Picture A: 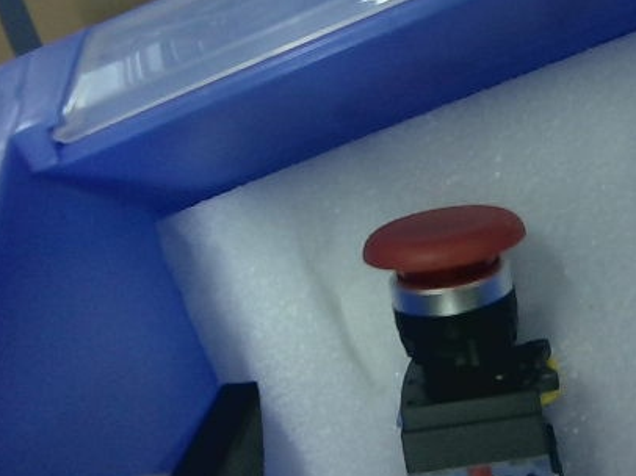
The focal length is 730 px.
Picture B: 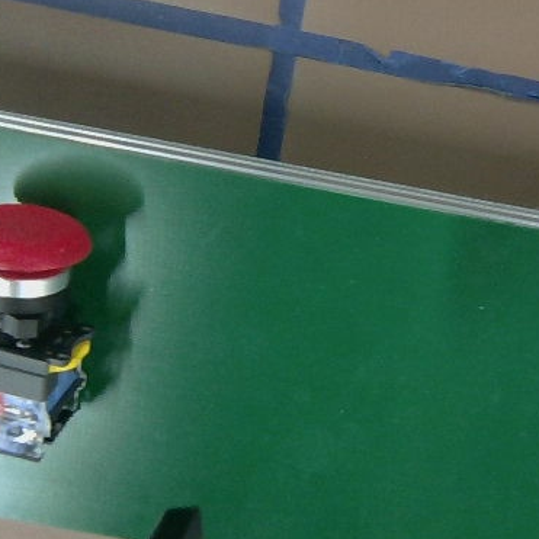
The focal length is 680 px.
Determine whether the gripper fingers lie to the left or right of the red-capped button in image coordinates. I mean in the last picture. right
